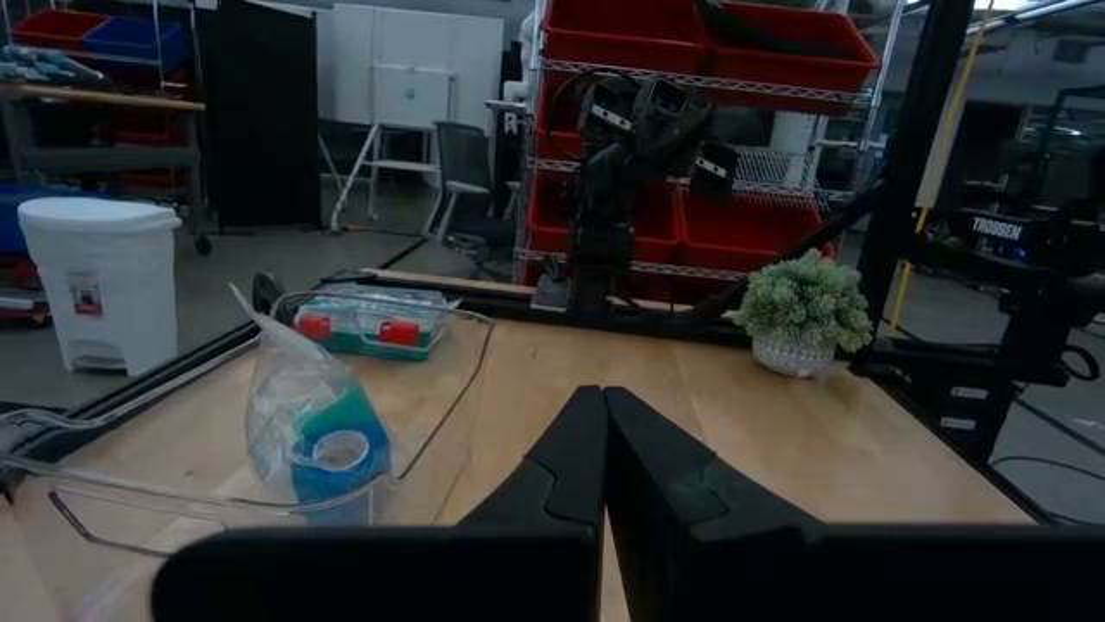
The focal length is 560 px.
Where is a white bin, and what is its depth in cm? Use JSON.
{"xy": [97, 241], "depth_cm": 193.3}
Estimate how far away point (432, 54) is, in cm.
500.5
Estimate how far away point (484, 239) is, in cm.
329.5
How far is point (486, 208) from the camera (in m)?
3.364
